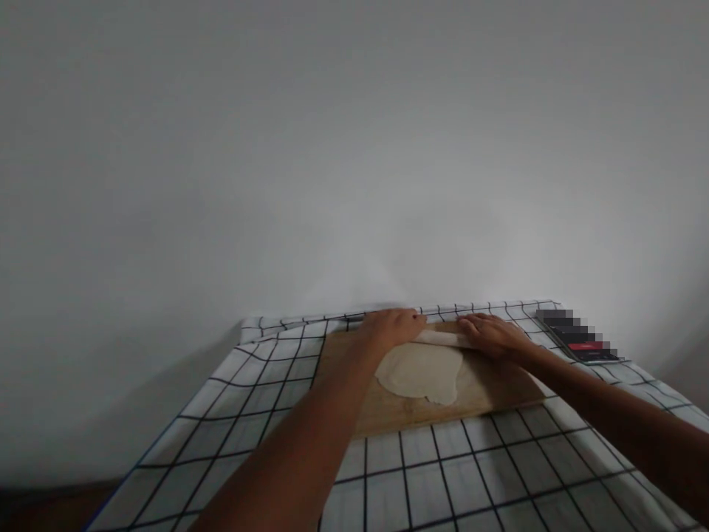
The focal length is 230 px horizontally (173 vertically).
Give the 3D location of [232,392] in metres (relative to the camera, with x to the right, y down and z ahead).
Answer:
(-0.150, 0.221, 0.366)

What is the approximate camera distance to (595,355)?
288 millimetres

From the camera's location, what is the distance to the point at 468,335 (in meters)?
0.333

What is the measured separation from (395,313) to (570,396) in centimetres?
27.0

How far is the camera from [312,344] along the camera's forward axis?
440mm

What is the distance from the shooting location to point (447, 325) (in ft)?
1.373

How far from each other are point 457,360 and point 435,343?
0.046 m

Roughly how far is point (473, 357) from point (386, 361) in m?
0.133

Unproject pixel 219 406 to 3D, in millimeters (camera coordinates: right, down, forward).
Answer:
(-156, 231, 349)

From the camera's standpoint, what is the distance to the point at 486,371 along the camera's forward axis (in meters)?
0.300

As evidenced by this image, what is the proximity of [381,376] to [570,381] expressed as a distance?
239mm

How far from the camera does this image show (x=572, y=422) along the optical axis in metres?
0.219

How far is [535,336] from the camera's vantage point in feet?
1.189

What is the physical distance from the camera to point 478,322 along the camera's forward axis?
349mm

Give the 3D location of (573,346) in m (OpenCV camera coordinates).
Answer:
(0.374, 0.189, 0.313)

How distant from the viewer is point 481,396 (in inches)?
10.34
